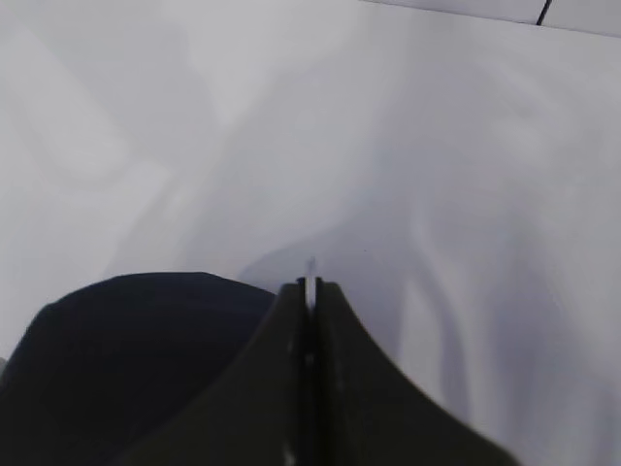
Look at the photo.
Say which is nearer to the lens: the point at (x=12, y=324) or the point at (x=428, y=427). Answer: The point at (x=428, y=427)
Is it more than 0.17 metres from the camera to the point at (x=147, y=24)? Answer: Yes
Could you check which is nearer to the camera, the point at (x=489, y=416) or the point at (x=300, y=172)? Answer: The point at (x=489, y=416)
